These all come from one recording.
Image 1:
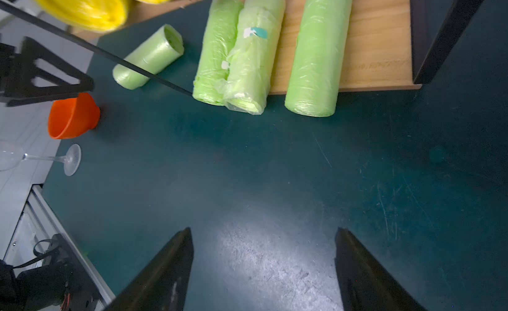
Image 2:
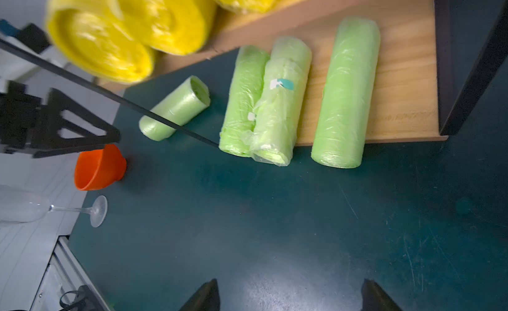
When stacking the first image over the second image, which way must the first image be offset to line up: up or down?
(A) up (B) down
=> (B) down
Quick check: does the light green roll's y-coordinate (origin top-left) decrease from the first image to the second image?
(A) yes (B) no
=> (B) no
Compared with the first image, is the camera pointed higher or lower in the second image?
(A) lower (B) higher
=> (B) higher
